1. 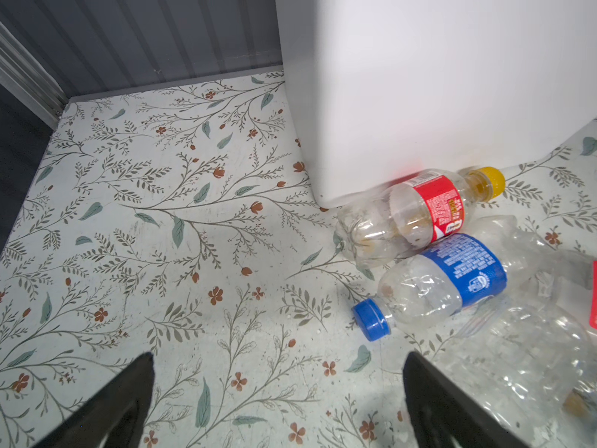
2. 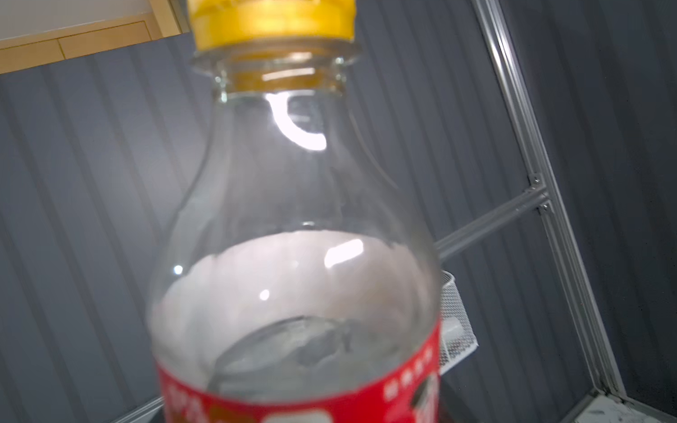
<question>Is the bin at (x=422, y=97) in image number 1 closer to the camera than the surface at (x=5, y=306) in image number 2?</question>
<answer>Yep</answer>
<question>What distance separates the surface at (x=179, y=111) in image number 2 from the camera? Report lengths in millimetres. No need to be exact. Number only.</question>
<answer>437</answer>
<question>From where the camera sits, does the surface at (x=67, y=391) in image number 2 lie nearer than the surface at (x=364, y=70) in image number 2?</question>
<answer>Yep</answer>
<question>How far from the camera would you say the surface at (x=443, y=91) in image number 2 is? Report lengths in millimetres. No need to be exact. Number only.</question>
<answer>637</answer>
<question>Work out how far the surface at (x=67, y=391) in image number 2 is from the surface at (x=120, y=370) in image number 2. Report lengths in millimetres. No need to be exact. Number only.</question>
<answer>64</answer>
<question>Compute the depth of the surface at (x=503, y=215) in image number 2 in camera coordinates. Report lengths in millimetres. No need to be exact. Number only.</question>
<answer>682</answer>
